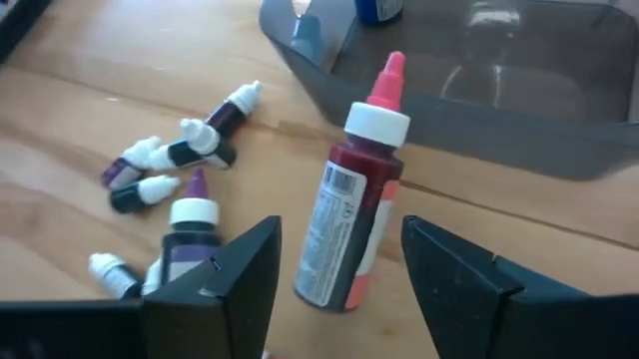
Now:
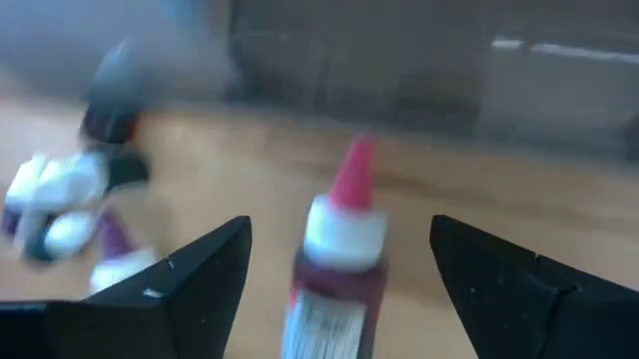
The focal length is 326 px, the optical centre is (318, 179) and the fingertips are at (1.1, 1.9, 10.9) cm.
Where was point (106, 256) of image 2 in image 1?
[187, 197]
